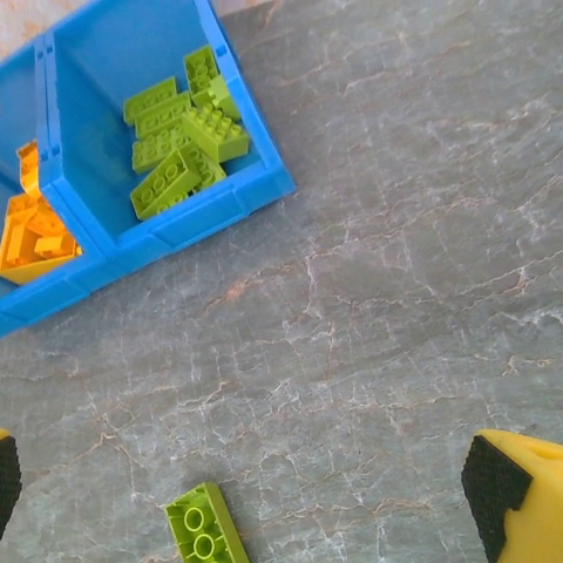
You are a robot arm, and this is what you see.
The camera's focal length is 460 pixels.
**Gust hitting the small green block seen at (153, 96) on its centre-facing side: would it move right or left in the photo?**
Left.

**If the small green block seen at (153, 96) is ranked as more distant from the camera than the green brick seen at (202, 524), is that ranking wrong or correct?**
Correct.

